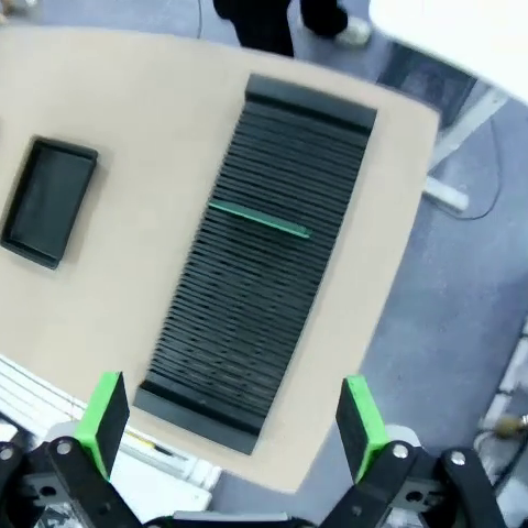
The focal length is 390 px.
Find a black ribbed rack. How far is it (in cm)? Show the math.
Position in the image: (284, 187)
Edges: (195, 240), (318, 284)
Size in pixels = sqrt((318 - 195)**2 + (284 - 240)**2) = 131 px
Physical size ~ 17.3 cm
Distance = focal length * physical size / size in pixels = 390 * 17.3 / 131 = 51.5 cm
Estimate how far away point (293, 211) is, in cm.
50.5
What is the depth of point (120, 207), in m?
0.57
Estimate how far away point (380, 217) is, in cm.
50.5
